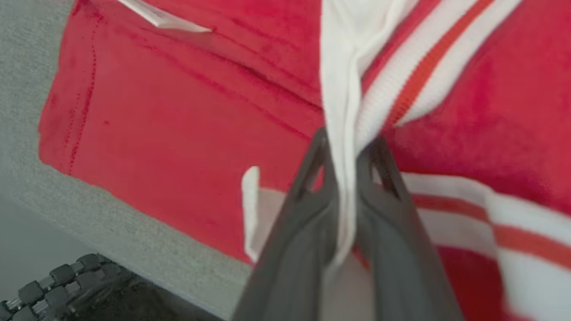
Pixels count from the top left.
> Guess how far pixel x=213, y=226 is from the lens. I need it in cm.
Roughly 20.0 centimetres
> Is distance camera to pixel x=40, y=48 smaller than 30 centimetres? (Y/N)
Y
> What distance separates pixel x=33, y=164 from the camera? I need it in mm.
Roughly 243 millimetres
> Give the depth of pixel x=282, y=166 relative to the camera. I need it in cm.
Roughly 18.2 centimetres
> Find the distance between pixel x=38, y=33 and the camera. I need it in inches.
Roughly 8.7 inches
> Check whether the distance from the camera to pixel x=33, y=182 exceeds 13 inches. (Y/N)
N
